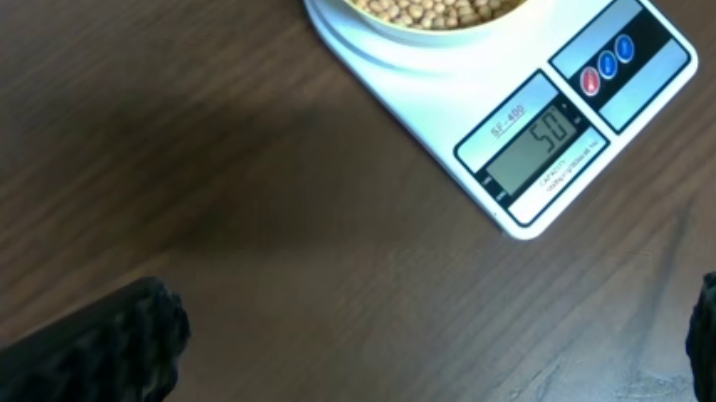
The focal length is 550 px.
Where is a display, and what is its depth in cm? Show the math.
Position in the image: (540, 141)
Endpoints: (500, 183), (566, 117)
Size in the image = √((566 − 500)² + (183 − 117)²) = 93 px
Real size ≈ 5.1 cm
Distance = focal length × real size ÷ size in the image = 550 × 5.1 ÷ 93 = 30.2 cm
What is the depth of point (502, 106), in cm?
28.7
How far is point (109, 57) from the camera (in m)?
0.308
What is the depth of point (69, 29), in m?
0.312
